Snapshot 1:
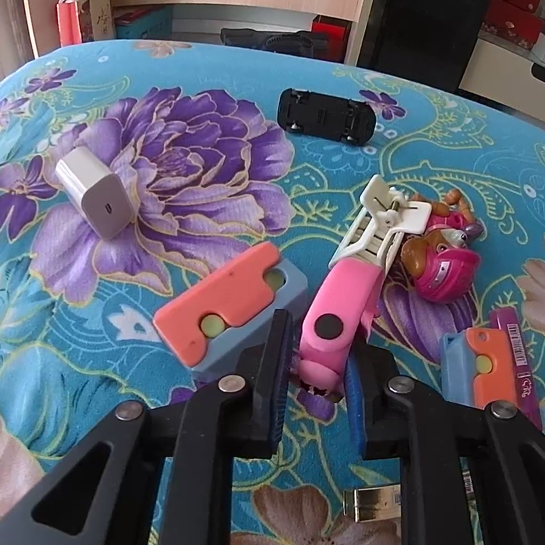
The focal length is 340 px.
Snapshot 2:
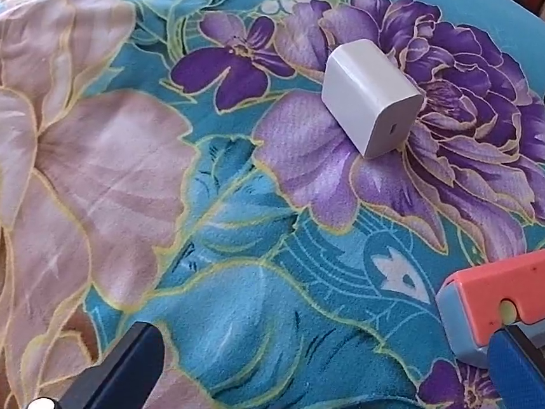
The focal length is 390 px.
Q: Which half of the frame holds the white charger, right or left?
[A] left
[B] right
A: B
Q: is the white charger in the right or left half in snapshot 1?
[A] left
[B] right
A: A
